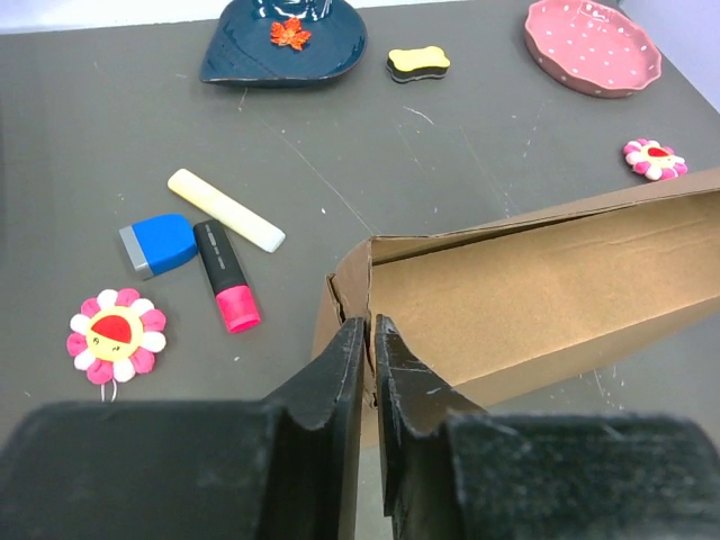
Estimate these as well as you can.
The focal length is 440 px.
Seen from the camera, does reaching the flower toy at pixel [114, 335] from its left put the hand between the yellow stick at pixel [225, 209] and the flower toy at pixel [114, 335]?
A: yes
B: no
B
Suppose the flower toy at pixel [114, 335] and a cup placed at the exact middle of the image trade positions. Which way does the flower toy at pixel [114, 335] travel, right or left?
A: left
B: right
B
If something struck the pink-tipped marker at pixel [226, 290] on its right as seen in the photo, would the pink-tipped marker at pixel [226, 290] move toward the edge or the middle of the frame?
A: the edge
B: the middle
A
